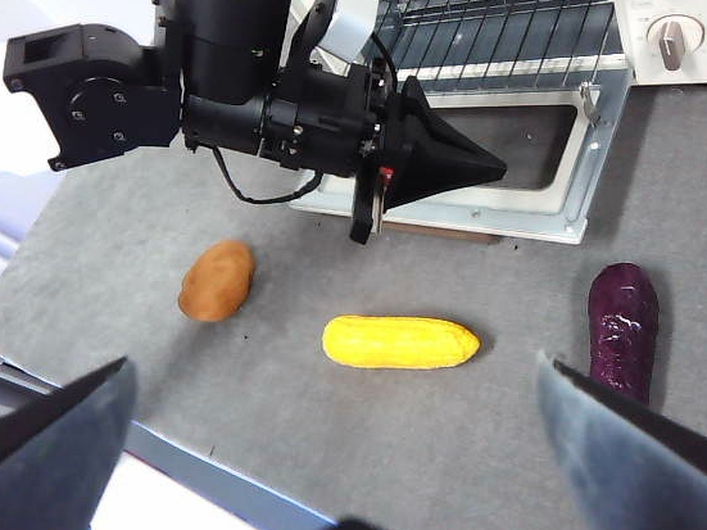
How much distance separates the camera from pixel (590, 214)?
From the lens, pixel (590, 214) is about 18.6 inches away.
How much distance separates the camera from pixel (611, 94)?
From the lens, pixel (611, 94) is about 18.4 inches away.
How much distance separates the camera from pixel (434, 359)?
From the lens, pixel (434, 359) is about 17.6 inches away.
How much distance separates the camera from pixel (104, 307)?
From the lens, pixel (104, 307) is about 28.3 inches away.
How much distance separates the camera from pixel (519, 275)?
From the lens, pixel (519, 275) is about 18.8 inches away.
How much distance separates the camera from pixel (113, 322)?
From the lens, pixel (113, 322) is about 27.4 inches away.
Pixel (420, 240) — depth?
From the lens, pixel (420, 240) is about 21.2 inches away.
